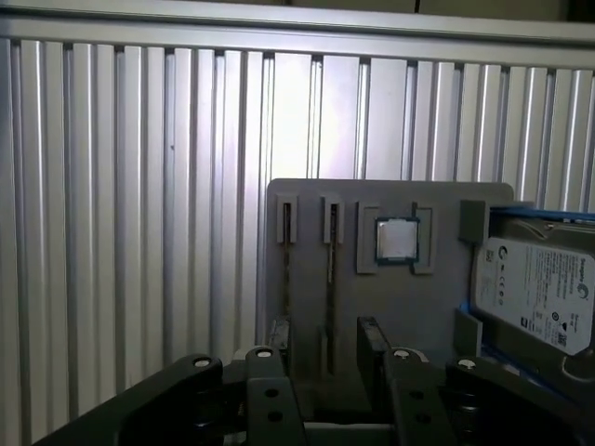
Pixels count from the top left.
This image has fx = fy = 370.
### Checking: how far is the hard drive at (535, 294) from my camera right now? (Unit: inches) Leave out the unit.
9.1

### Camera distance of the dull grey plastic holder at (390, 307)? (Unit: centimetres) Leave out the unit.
30.7

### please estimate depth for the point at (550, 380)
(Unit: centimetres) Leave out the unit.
21.7

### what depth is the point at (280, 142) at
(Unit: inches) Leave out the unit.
11.8

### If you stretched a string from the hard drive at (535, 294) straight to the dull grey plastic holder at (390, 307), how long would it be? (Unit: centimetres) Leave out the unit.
10.9

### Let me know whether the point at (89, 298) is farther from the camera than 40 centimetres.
No.

